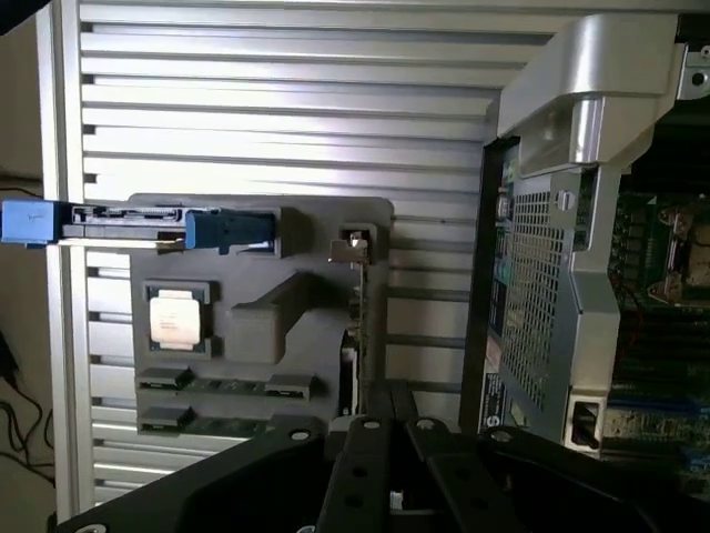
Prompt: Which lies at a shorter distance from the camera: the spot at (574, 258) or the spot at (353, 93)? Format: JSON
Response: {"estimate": "spot at (574, 258)"}

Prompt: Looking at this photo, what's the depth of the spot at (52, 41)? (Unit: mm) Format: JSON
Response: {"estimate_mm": 356}

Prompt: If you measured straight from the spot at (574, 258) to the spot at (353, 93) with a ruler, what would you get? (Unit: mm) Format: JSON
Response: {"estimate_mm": 224}

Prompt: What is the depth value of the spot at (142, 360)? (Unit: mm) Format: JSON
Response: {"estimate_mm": 376}

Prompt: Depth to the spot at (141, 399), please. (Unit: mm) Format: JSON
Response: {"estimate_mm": 379}

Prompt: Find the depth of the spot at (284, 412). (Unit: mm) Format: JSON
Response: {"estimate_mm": 372}

